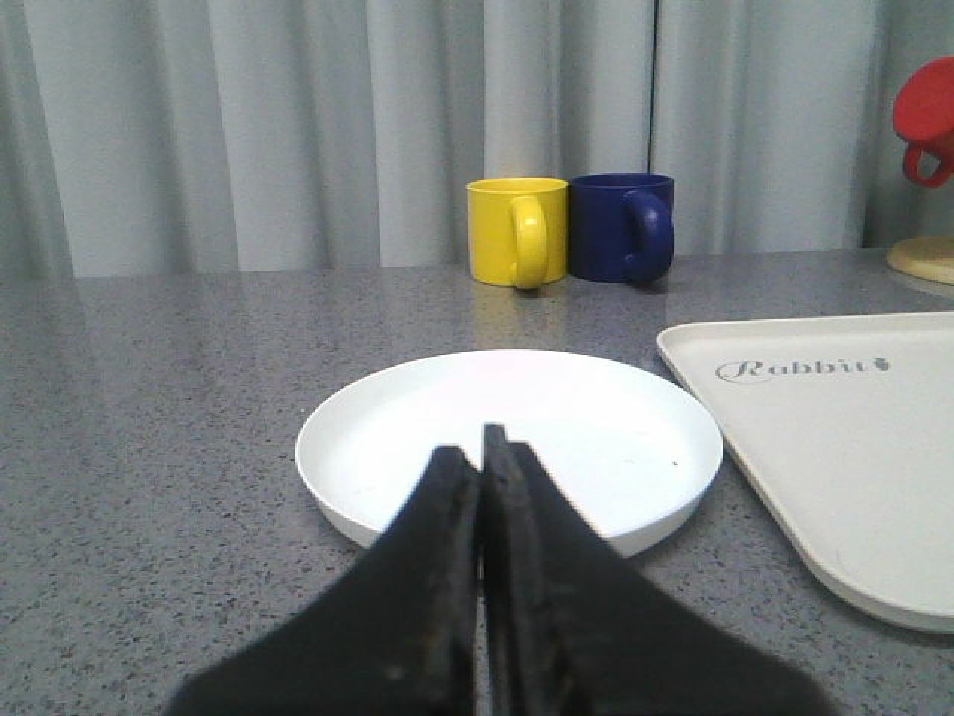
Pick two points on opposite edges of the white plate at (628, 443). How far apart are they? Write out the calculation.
True size ≈ 17.9 cm
Edges: (297, 441), (720, 458)
Apparent size = √((720 − 297)² + (458 − 441)²) = 423 px
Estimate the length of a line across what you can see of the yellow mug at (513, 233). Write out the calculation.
True size ≈ 8.5 cm
Edges: (468, 233), (567, 233)
Apparent size = 567 − 468 = 99 px
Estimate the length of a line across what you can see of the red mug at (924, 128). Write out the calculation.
True size ≈ 9.1 cm
Edges: (924, 66), (924, 185)
Apparent size = 185 − 66 = 119 px
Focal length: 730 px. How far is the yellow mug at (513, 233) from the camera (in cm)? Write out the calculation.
Depth = focal length × true size ÷ apparent size = 730 × 8.5 ÷ 99 = 62.7 cm
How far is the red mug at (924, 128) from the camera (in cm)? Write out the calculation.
Depth = focal length × true size ÷ apparent size = 730 × 9.1 ÷ 119 = 55.8 cm
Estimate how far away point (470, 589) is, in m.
0.09
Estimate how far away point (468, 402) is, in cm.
39.7
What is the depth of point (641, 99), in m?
0.66
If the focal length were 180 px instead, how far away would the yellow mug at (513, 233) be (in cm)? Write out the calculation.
Depth = focal length × true size ÷ apparent size = 180 × 8.5 ÷ 99 = 15.5 cm
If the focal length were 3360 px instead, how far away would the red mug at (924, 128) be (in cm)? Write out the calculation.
Depth = focal length × true size ÷ apparent size = 3360 × 9.1 ÷ 119 = 256.9 cm
